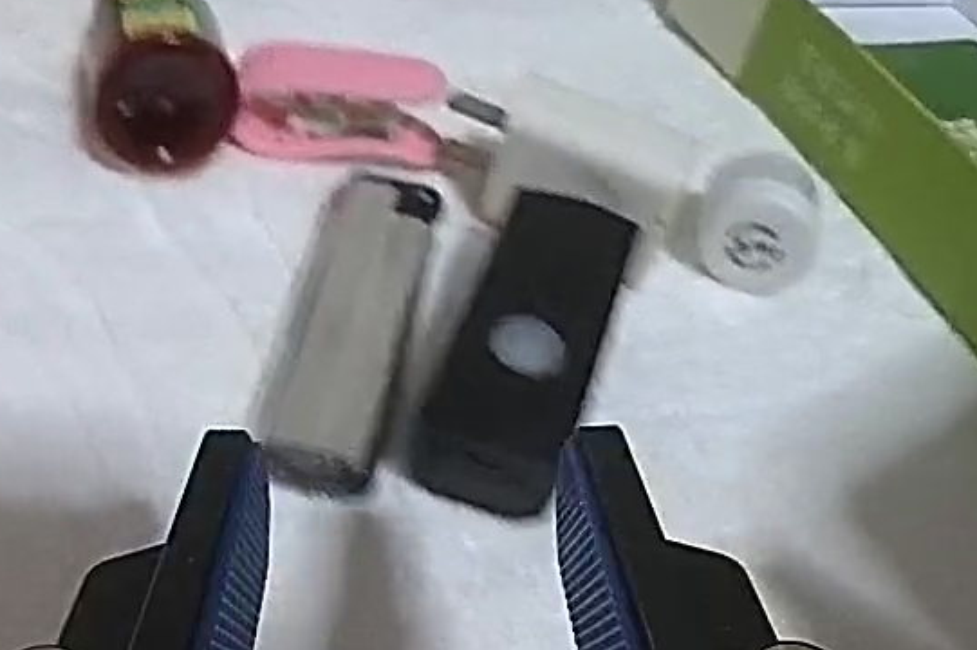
Q1. Printed on a clear overhead transparency and flipped over, which side of the white round cap seen at (762, 197) would the silver lighter seen at (331, 385) show up on, left or right?
[a] left
[b] right
A1. [b]

Q2. Turning the camera which way, right or left, would fail to move the pink clip seen at (311, 100) toward the centre of the frame?
[a] left
[b] right
A2. [b]

Q3. If a laser pointer's dot moved from the white round cap seen at (762, 197) to the pink clip seen at (311, 100) on a screen displaying this picture, would it travel left or right?
[a] left
[b] right
A3. [a]

Q4. If the robot grabbed at the view's centre and missed the silver lighter seen at (331, 385), which way should the next attempt move, left or right?
[a] right
[b] left
A4. [b]

